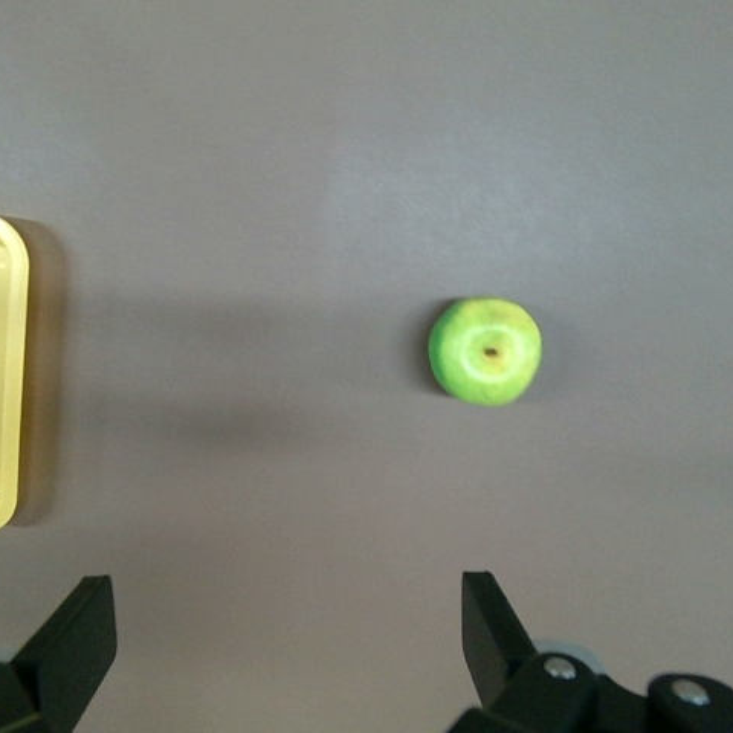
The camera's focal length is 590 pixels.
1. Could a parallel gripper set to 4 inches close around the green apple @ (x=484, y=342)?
Yes
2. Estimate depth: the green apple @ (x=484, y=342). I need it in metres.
0.404 metres
